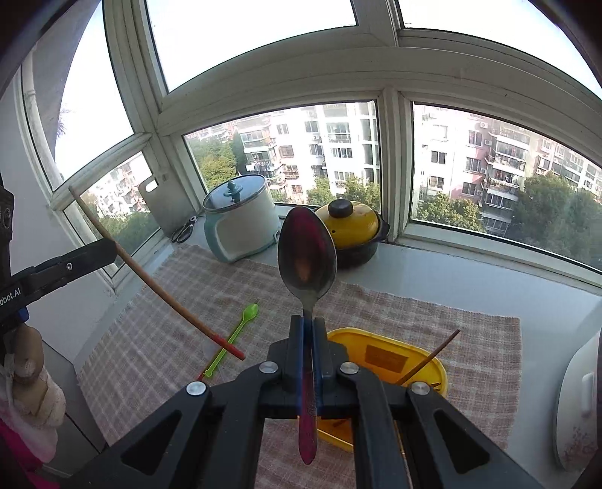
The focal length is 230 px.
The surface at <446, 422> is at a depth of 5 cm.
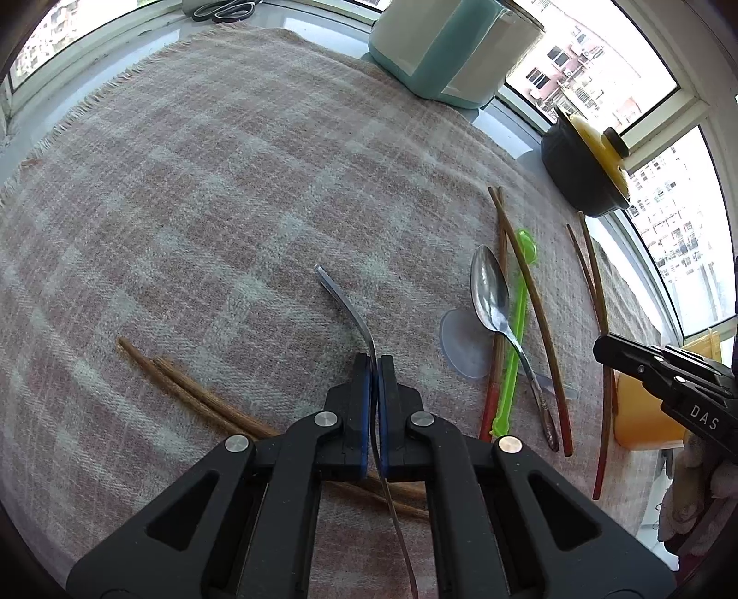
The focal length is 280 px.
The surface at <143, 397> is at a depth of 8 cm.
